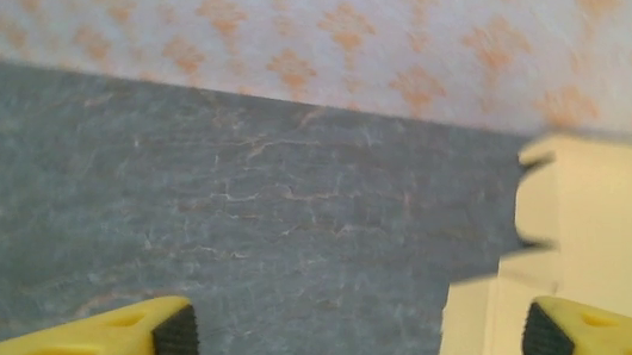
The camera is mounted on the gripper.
[request] From the tips of the fingers, how far forward along the approach axis is the tan blanks at [617, 254]? Report lengths in centimeters. Reply in plain English.
[reply] Depth-wise, along the approach, the tan blanks at [617, 254] lie in front of the fingers by 20.3 cm.
[request] How far must I translate sideways so my jaws align with the tan blanks at [617, 254]? Report lengths in centimeters. Reply in plain English.
[reply] The lateral shift required before the jaws line up with the tan blanks at [617, 254] is 19.1 cm right.
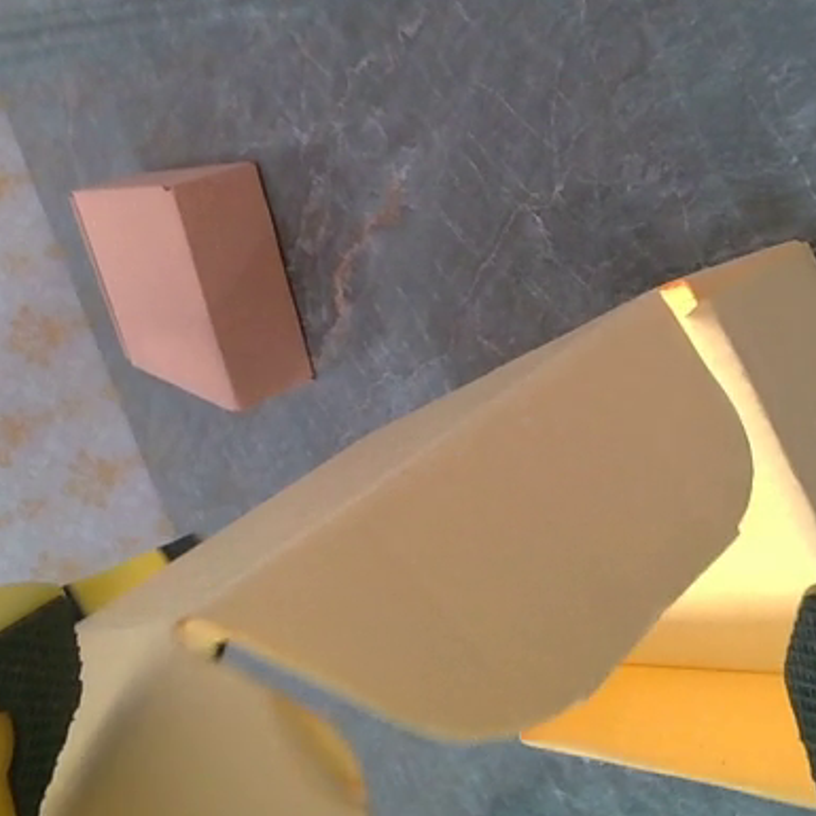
[request] From the tips of the fingers, how far forward along the approach axis is the small pink box at [191, 285]? Report lengths in centimeters. Reply in plain English.
[reply] Depth-wise, along the approach, the small pink box at [191, 285] lies in front of the fingers by 24.9 cm.
[request] How far must I translate sideways so my jaws align with the small pink box at [191, 285]? Report lengths in centimeters. Reply in plain English.
[reply] The lateral shift required before the jaws line up with the small pink box at [191, 285] is 10.0 cm left.
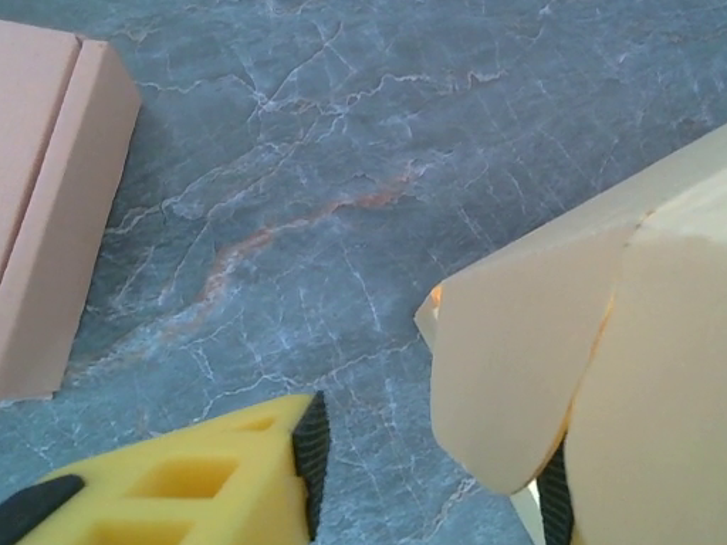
[request] From the tips of the fingers, how far forward along the approach axis is the pink box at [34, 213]? Report lengths in centimeters. Reply in plain English.
[reply] Depth-wise, along the approach, the pink box lies in front of the fingers by 6.0 cm.
[request] How far must I translate sideways so my jaws align with the pink box? Report lengths in centimeters. Reply in plain English.
[reply] The lateral shift required before the jaws line up with the pink box is 10.4 cm left.
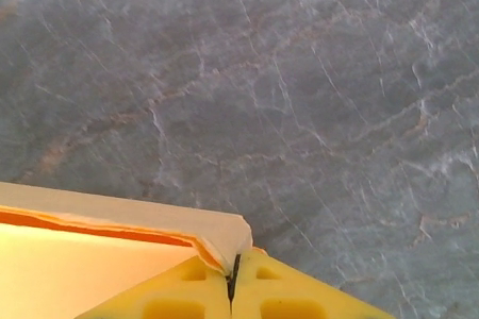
[request] From the tips of the fingers, how far forward along the approach axis is the box at [17, 282]? Report lengths in centimeters. Reply in plain English.
[reply] Depth-wise, along the approach, the box at [17, 282] lies in front of the fingers by 1.2 cm.
[request] How far must I translate sideways so my jaws align with the box at [17, 282]? Report lengths in centimeters. Reply in plain English.
[reply] The lateral shift required before the jaws line up with the box at [17, 282] is 5.9 cm left.
